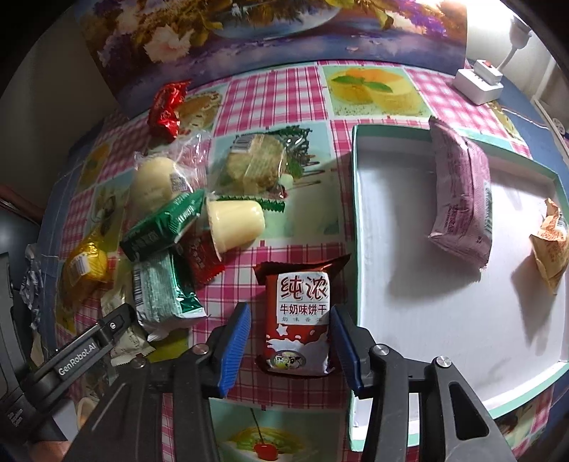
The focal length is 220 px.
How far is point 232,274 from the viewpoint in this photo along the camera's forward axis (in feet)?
0.543

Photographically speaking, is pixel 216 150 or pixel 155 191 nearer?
pixel 155 191

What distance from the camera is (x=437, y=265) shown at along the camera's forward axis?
13.4 cm

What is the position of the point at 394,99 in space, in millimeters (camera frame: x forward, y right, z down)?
(179, 118, -168)

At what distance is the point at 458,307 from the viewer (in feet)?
0.403

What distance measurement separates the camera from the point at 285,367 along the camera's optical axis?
119mm

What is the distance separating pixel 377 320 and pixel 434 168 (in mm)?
139

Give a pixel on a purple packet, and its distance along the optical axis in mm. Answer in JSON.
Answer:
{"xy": [460, 198], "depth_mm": 107}

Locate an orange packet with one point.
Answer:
[551,245]

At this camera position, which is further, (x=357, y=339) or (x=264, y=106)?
(x=264, y=106)

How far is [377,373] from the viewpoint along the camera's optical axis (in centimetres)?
6.4

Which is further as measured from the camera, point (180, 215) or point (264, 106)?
point (264, 106)

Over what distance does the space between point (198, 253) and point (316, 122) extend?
0.162 m

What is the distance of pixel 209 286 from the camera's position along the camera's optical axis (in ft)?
0.547

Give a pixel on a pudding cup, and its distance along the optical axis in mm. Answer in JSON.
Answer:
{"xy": [236, 220], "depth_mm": 144}

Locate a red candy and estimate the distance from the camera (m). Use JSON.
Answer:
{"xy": [166, 108], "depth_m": 0.190}

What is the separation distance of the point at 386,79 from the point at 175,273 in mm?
314

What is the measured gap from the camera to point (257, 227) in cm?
15.3

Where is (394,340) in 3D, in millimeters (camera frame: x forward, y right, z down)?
(129, 74, 63)

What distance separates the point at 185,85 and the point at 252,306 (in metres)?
0.259

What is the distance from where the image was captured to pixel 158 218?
13.5 centimetres

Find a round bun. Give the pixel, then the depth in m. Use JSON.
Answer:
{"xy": [154, 181], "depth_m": 0.165}

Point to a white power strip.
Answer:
[478, 83]
